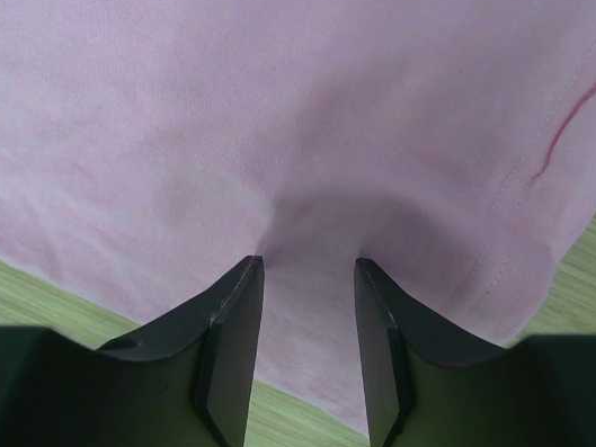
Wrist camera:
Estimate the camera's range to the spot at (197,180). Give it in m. 0.155 m
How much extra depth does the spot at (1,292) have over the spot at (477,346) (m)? 0.108 m
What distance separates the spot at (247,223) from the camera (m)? 0.156 m
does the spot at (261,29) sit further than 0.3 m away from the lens no
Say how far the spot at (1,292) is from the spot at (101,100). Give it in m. 0.094 m
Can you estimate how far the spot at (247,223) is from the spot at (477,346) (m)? 0.097 m
